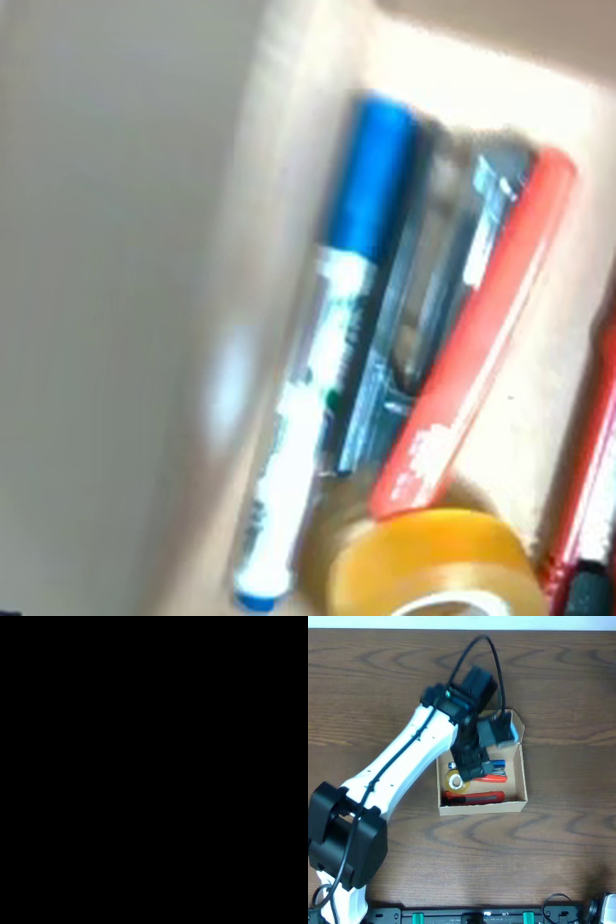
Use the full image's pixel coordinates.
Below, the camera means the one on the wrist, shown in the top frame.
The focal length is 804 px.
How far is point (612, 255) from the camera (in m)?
0.209
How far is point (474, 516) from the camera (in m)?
0.216
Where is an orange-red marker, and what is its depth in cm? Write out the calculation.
Position in the image: (472, 329)
Edges: (400, 514), (561, 153)
Apparent size = √((561 − 400)² + (514 − 153)²) = 395 px
True size ≈ 10.1 cm
Distance = focal length × true size ÷ apparent size = 804 × 10.1 ÷ 395 = 20.6 cm
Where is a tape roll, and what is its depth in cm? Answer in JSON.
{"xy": [429, 595], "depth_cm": 20.5}
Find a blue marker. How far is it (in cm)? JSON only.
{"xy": [338, 302], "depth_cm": 20.6}
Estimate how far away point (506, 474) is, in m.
0.221
